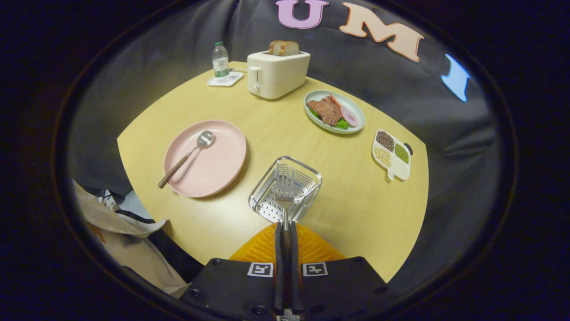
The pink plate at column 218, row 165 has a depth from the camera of 306 millimetres.
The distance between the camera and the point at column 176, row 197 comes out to 266 millimetres.
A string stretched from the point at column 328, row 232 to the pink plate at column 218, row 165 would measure 295 millimetres.
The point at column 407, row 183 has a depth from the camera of 341 millimetres.
